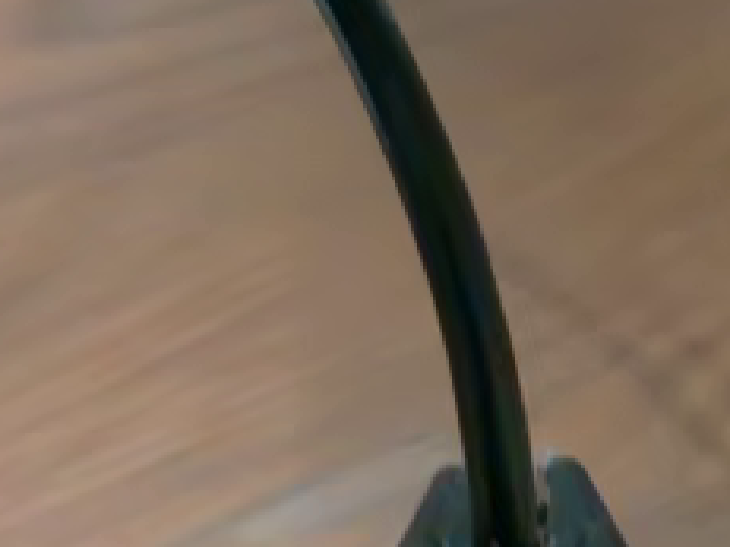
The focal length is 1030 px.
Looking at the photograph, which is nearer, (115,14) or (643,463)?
(643,463)

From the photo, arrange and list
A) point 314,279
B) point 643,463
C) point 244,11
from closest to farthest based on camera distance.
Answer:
point 643,463 < point 314,279 < point 244,11

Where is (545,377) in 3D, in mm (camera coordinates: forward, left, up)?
(372, -66, -37)

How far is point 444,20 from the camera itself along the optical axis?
407mm

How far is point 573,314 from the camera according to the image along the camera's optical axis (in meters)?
0.38

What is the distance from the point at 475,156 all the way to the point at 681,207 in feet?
0.27

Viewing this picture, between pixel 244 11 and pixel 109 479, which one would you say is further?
pixel 244 11

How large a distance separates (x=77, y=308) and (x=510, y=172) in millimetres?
170

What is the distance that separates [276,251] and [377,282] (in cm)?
4.0

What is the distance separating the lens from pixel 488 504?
3.31 inches

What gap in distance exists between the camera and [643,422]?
0.36 metres

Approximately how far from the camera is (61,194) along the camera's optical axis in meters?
0.41

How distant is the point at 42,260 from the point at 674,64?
10.05 inches

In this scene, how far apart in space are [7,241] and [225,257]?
8.4 centimetres

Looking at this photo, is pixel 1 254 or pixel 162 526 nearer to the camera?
pixel 162 526

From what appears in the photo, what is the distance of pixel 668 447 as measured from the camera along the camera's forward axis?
0.36 m

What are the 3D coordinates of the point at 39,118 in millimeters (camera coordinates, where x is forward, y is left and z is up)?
(418, 126, 62)

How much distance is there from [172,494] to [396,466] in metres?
0.08

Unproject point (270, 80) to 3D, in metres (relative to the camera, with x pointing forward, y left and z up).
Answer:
(0.410, 0.036, 0.077)

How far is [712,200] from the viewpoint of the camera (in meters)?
0.38

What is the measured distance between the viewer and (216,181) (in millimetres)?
403

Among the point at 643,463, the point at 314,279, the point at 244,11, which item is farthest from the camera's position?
the point at 244,11

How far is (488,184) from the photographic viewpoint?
391 millimetres
